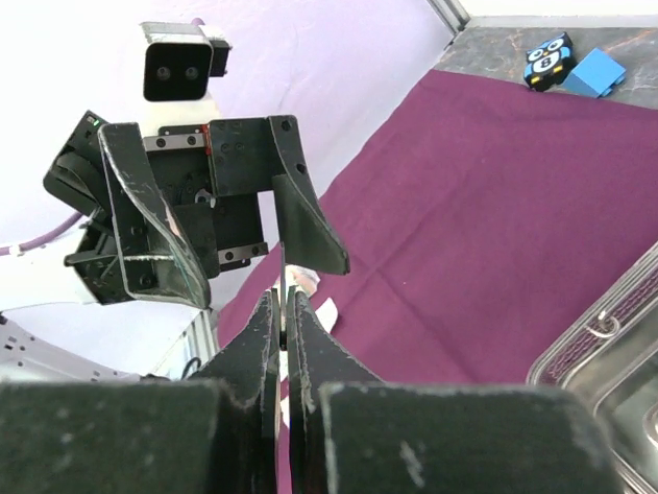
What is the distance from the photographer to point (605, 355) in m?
0.33

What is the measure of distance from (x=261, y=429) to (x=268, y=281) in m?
0.75

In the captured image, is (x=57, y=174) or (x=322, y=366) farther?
(x=57, y=174)

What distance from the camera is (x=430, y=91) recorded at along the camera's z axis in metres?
0.74

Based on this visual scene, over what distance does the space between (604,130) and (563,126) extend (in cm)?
4.6

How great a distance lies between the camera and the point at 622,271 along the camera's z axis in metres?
0.39

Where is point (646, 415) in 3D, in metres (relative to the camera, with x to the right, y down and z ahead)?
(0.216, 0.115, 0.326)

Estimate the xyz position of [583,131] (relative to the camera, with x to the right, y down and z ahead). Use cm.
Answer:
(26.5, -12.1, 49.5)

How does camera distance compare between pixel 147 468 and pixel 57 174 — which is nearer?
pixel 147 468

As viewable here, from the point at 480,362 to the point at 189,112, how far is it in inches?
13.29

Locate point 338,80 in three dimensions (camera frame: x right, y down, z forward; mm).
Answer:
(15, -296, 809)

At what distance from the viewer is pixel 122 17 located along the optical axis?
2.137 feet

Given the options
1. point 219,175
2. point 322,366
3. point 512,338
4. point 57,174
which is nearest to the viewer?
point 322,366

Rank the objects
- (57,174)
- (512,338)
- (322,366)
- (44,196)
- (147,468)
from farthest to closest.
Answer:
(44,196) → (512,338) → (57,174) → (322,366) → (147,468)

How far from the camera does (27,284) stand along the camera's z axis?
0.38m

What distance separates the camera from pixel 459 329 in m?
0.47

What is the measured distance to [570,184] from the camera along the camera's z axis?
0.47 m

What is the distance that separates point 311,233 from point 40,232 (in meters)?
0.67

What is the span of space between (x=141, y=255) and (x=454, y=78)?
24.19 inches

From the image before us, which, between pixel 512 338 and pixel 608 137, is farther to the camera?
pixel 608 137

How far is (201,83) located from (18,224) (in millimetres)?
620

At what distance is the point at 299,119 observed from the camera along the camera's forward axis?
32.02 inches

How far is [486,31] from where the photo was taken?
2.367 ft
